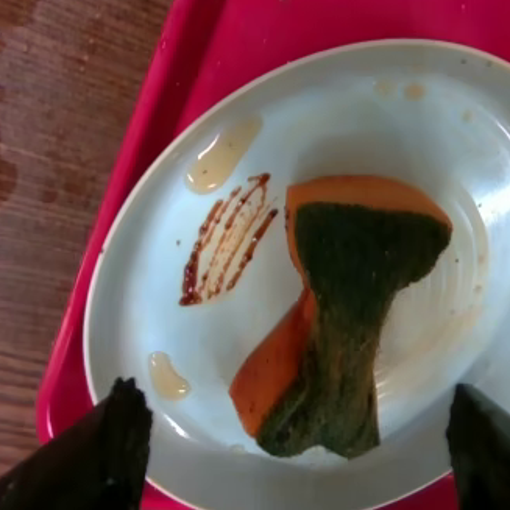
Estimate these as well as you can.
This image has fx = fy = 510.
(1) To aim straight at the plate at pixel (414, 109), how far up or down in the gripper frame should the gripper travel in cm? Return JSON. Use signs: + is down.
Solution: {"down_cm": -3.6}
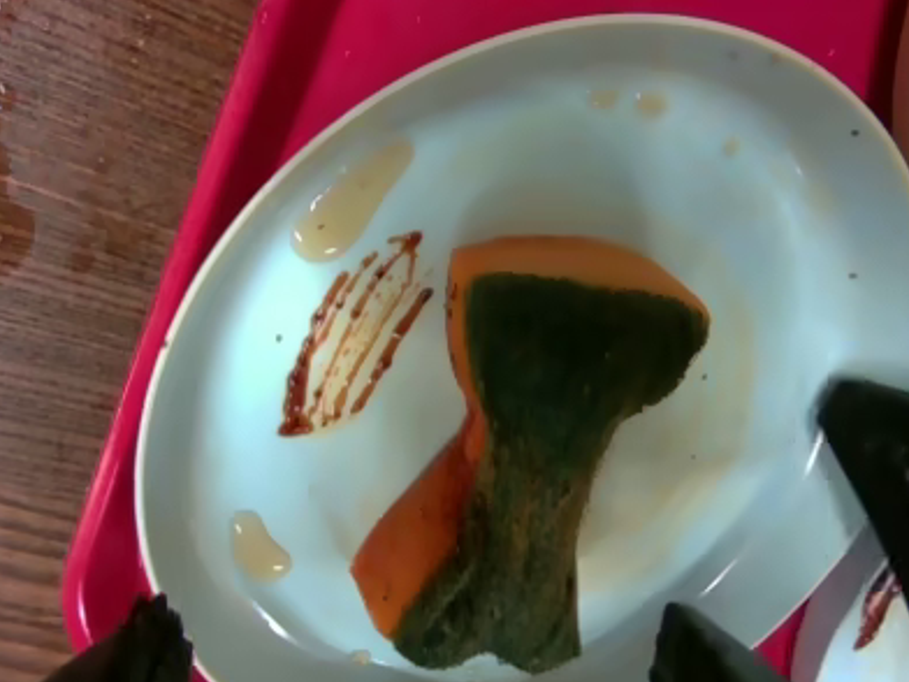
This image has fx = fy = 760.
(2) To aim straight at the plate at pixel (655, 133), how far up or down in the gripper frame should the gripper travel in cm? Return JSON. Use signs: + is down.
Solution: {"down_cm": -5.0}
